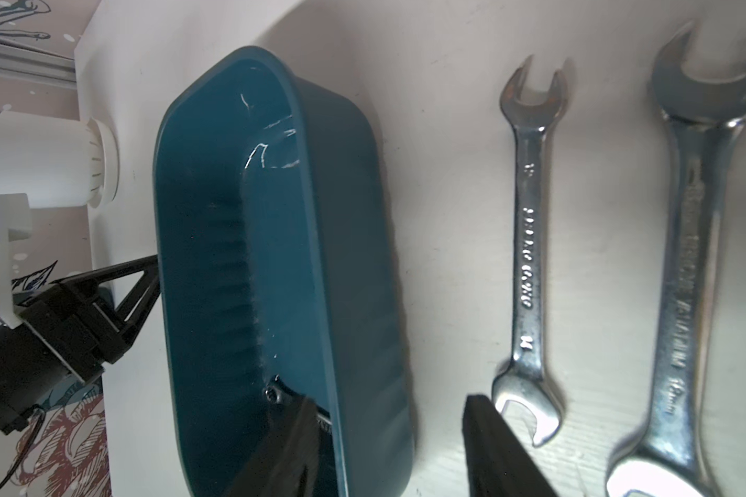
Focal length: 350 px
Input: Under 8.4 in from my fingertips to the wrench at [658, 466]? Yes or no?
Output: Yes
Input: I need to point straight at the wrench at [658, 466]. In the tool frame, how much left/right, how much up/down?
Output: Right 3.8 in, down 1.7 in
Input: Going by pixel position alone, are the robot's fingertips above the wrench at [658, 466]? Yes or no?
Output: Yes
